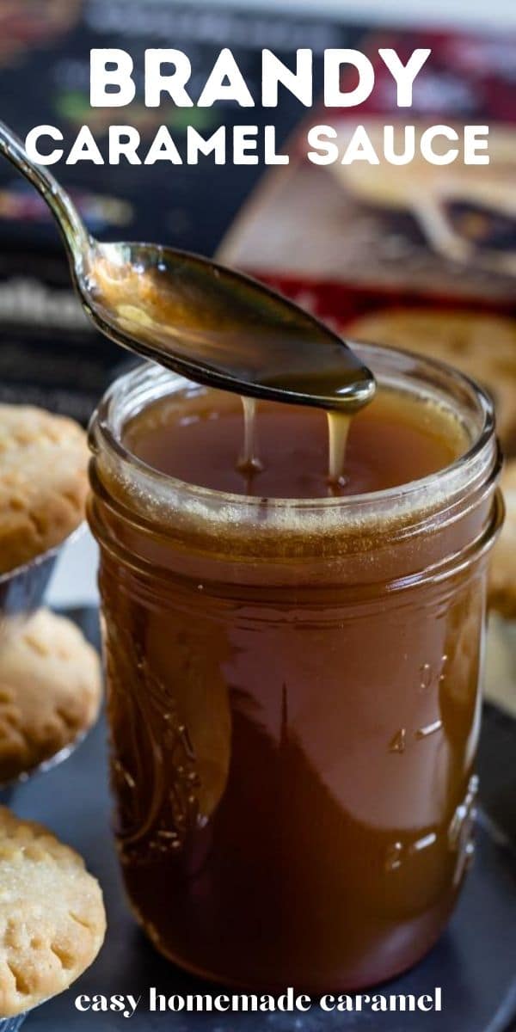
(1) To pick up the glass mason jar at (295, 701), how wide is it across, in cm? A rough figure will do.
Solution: 6
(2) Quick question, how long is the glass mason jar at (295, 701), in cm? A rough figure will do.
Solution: 11
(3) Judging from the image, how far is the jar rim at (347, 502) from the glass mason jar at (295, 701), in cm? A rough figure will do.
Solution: 4
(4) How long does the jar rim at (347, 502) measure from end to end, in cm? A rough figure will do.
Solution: 7
